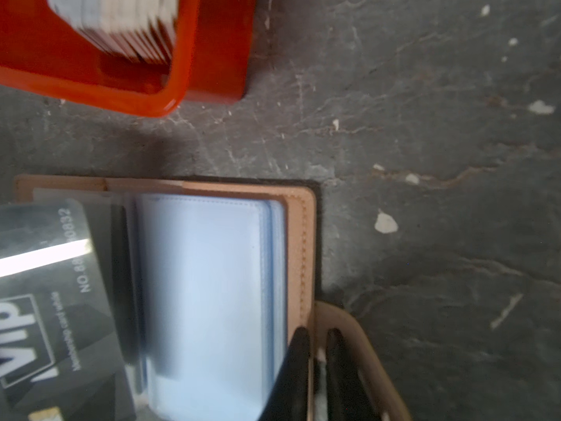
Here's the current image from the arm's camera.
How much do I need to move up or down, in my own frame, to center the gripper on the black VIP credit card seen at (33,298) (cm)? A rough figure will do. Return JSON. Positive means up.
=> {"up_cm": 2}
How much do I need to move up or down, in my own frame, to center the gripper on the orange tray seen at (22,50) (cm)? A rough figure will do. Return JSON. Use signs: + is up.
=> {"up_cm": 9}
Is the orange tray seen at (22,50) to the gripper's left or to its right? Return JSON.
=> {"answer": "left"}
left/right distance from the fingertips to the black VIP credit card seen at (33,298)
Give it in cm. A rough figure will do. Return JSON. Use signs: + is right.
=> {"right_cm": -9}
